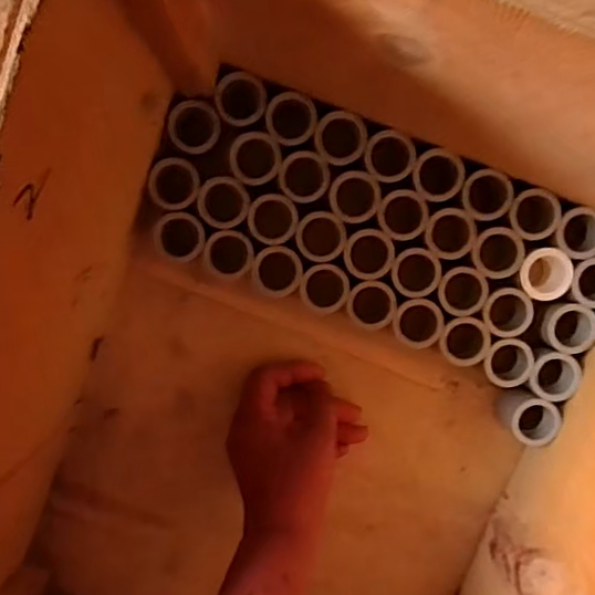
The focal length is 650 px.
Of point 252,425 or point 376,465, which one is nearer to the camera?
point 252,425

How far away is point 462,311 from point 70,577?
1.115ft

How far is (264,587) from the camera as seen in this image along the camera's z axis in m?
0.325

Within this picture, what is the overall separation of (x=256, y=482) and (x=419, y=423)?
0.453 ft

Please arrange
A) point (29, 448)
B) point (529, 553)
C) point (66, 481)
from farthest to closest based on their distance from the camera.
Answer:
point (66, 481) > point (529, 553) > point (29, 448)

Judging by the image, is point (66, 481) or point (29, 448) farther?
point (66, 481)

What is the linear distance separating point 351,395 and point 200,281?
13.2 cm

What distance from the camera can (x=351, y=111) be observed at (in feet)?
1.324

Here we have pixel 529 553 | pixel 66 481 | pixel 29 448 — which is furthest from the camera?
pixel 66 481

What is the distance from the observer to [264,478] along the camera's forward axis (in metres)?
0.375

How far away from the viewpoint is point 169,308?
44.8cm

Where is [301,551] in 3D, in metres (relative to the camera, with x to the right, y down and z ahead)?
(0.002, 0.140, 0.348)

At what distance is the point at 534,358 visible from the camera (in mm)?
423

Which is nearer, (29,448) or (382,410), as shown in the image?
(29,448)

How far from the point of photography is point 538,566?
39.3 centimetres

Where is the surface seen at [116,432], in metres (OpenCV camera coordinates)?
(-0.128, 0.097, 0.450)

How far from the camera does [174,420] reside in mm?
460

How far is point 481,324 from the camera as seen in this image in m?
0.422

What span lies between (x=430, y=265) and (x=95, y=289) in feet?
0.687

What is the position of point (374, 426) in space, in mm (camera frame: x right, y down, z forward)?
(54, 93, 459)

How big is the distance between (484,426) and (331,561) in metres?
0.149

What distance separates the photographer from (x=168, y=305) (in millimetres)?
447

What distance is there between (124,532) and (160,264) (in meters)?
0.196
